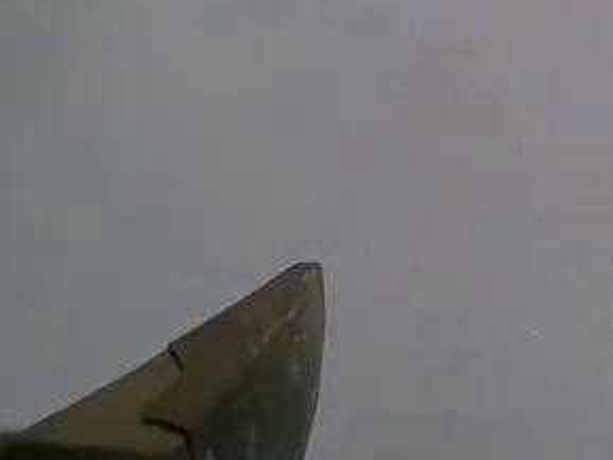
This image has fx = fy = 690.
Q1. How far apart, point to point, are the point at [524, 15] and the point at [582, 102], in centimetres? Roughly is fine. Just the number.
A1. 5

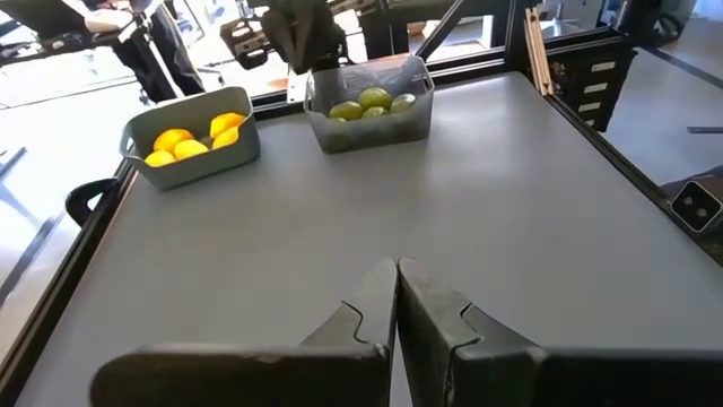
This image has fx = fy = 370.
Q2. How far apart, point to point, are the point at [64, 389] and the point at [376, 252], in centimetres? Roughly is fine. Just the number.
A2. 35

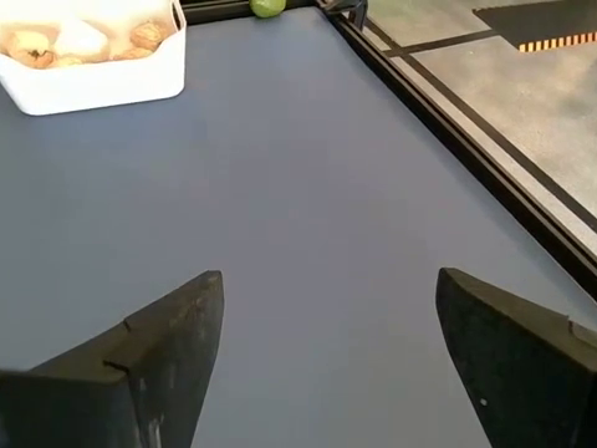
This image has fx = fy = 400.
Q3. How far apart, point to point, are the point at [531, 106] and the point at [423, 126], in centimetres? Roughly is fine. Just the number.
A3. 197

